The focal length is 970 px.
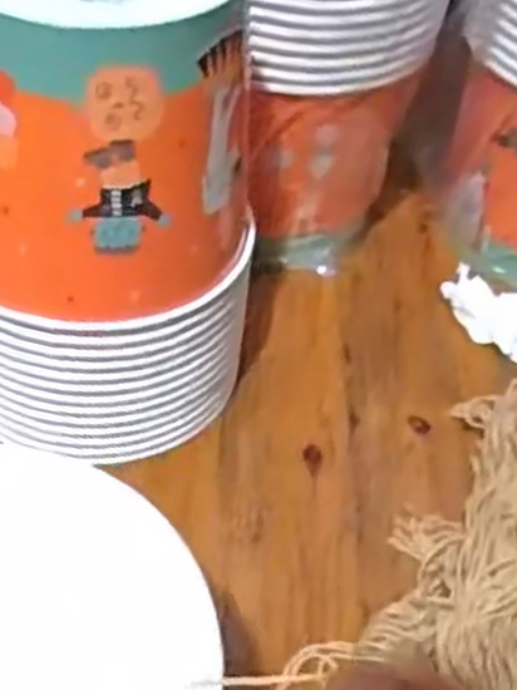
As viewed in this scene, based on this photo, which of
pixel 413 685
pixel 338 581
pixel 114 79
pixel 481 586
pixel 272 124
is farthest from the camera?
pixel 272 124

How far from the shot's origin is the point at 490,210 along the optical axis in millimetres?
630

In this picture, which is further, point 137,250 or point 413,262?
point 413,262

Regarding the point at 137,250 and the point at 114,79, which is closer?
the point at 114,79

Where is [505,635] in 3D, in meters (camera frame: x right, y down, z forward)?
(0.101, 0.120, 0.405)

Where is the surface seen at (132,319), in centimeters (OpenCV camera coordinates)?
(-5.9, -1.2, 45.2)

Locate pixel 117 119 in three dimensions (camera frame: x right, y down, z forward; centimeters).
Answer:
(-5.6, -8.8, 38.8)

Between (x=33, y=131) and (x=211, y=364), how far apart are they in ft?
0.554

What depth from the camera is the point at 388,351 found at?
0.601 m

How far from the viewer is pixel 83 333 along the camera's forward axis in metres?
0.458

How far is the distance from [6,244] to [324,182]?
0.234 meters

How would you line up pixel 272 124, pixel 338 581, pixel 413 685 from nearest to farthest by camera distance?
1. pixel 413 685
2. pixel 338 581
3. pixel 272 124

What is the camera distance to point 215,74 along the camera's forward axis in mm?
406

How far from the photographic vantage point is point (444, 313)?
2.080 feet

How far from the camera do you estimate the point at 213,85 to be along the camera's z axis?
40.8cm

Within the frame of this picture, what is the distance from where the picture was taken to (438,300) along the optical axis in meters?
0.642

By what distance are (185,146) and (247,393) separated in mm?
186

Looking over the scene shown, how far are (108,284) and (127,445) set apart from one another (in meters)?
0.115

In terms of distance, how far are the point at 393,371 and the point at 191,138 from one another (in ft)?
0.758

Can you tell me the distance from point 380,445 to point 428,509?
0.160 feet

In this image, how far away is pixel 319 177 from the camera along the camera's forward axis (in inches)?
23.34

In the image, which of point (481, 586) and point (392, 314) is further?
point (392, 314)

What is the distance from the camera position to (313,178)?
59.1 centimetres
